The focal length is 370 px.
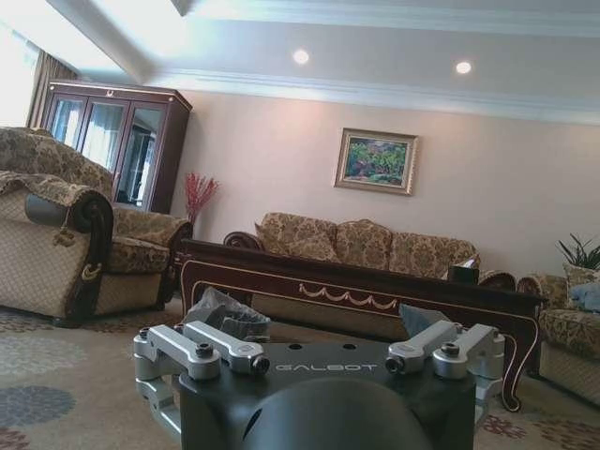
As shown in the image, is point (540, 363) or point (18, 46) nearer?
point (540, 363)

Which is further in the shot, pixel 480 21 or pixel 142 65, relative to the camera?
pixel 142 65

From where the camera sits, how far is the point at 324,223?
3613mm

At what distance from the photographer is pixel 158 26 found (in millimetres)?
3564

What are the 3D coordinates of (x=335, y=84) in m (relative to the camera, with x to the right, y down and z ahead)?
(0.442, -1.573, 4.044)

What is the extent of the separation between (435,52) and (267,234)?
7.293 feet

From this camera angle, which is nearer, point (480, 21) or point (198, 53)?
point (480, 21)

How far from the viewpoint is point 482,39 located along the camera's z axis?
9.887 feet

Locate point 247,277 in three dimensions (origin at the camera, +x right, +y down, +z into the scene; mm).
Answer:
(-231, 249, 1807)

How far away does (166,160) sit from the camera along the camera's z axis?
12.905 feet

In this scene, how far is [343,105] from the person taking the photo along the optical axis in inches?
158.71

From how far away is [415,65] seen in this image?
3.511m

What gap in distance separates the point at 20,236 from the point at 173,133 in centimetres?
244.5

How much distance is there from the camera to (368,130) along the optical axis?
3.931 m

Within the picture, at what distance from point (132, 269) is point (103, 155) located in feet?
8.155

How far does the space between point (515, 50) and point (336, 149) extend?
70.97 inches

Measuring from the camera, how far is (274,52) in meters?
3.678
